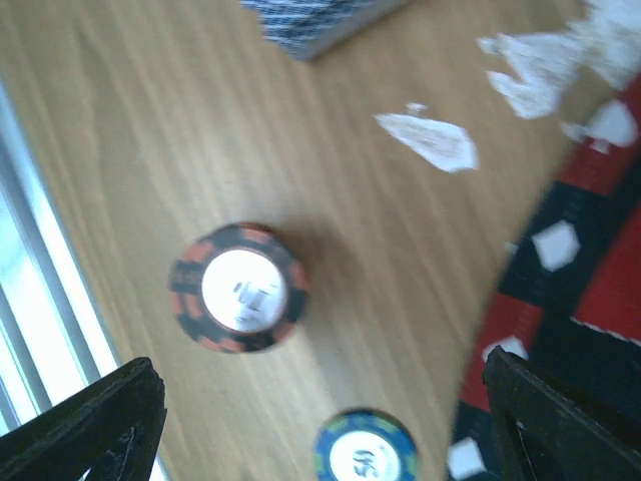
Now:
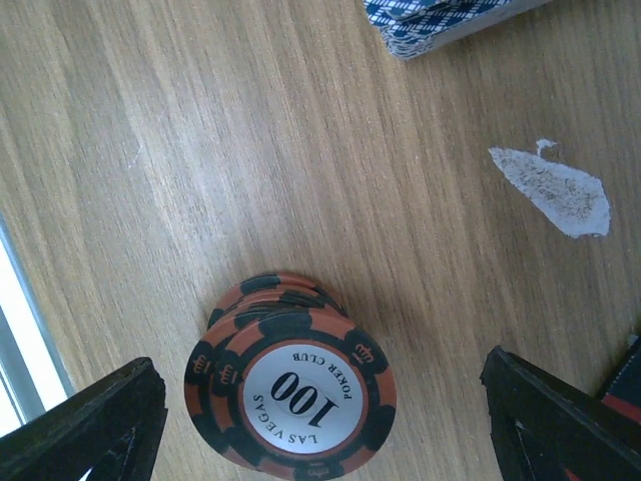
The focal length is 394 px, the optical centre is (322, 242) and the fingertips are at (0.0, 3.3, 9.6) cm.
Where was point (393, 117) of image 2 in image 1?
[306, 104]
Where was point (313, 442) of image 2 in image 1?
[254, 321]
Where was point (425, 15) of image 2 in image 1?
[298, 30]
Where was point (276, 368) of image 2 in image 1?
[224, 269]
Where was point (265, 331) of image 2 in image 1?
[212, 243]
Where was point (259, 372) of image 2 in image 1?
[212, 273]
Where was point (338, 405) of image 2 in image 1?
[268, 293]
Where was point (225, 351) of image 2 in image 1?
[190, 262]
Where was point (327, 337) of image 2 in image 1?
[256, 244]
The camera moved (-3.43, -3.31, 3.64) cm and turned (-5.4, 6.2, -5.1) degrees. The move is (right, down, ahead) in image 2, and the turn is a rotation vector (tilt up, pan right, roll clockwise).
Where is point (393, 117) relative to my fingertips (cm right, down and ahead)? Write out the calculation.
Same point in image 1: (306, 104)
Lens distortion: small
Without the rotation = (306, 104) rotated by (5.4, -6.2, 5.1) degrees = (276, 56)
Shift in x = 276 - 393 = -117 px
Pixels from centre = 276 - 322 = -46 px
Depth = (focal length · move right - pixels from centre · move ahead) / shift = (394 · (-3.43) - (-46) · 3.64) / (-117) = (-1351.42 - (-167.44)) / (-117) = -1183.98 / (-117) = 10.1 cm
Right of the camera = (x - centre x) · depth / focal length = (393 - 322) · 10.1 / 394 = 1.8 cm
Down from the camera = (y - centre y) · depth / focal length = (117 - 242) · 10.1 / 394 = -3.2 cm
From the fingertips = (right, down, depth) - fingertips = (1.8, -3.2, 10.1) - (0.0, 3.3, 9.6) = (1.8, -6.5, 0.5) cm
Between the fingers? no
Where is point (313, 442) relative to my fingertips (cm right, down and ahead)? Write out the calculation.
Same point in image 1: (254, 321)
Lens distortion: small
Without the rotation = (254, 321) rotated by (5.4, -6.2, 5.1) degrees = (205, 276)
Shift in y = 276 - 442 = -166 px
Pixels from centre = 276 - 242 = 34 px
Depth = (focal length · move down - pixels from centre · move ahead) / shift = (394 · (-3.31) - 34 · 3.64) / (-166) = (-1304.14 - 123.76) / (-166) = -1427.9 / (-166) = 8.6 cm
Right of the camera = (x - centre x) · depth / focal length = (313 - 322) · 8.6 / 394 = -0.2 cm
Down from the camera = (y - centre y) · depth / focal length = (442 - 242) · 8.6 / 394 = 4.4 cm
From the fingertips = (right, down, depth) - fingertips = (-0.2, 4.4, 8.6) - (0.0, 3.3, 9.6) = (-0.2, 1.1, -1.0) cm
Between the fingers? yes
